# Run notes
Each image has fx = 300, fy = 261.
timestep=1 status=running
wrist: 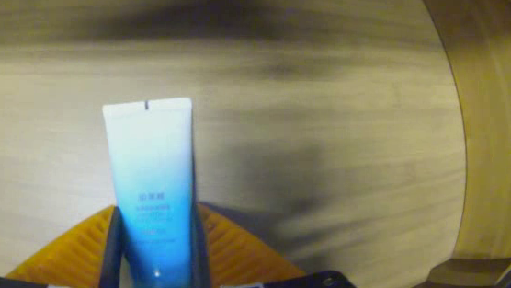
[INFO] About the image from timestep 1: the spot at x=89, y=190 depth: 0.146 m.
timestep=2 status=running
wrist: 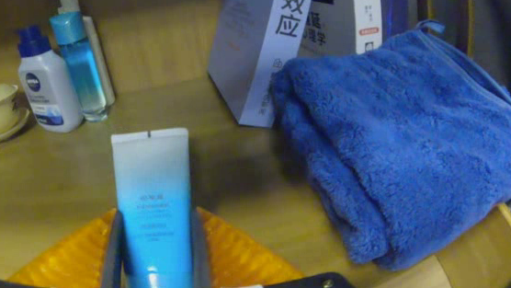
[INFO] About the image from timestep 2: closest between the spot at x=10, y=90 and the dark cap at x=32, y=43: The dark cap at x=32, y=43.
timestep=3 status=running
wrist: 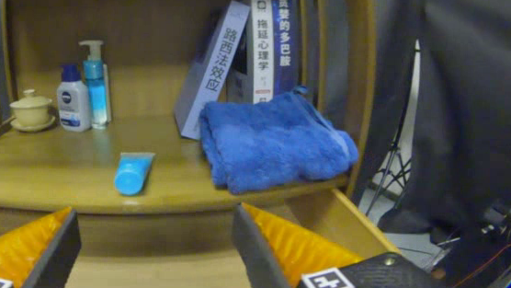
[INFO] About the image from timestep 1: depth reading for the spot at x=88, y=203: 0.145 m.
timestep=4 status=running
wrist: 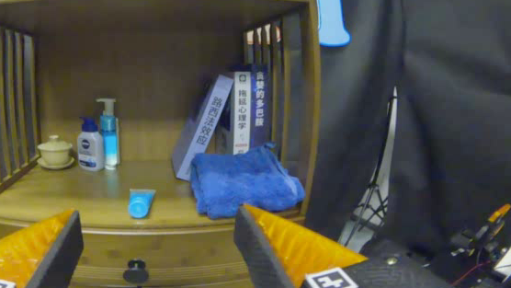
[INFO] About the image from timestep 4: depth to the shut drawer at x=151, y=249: 0.419 m.
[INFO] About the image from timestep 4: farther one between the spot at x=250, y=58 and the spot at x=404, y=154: The spot at x=404, y=154.
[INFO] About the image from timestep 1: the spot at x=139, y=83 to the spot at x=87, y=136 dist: 0.048 m.
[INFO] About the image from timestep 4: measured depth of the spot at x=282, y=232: 0.133 m.
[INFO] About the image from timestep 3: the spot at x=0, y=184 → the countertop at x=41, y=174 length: 0.059 m.
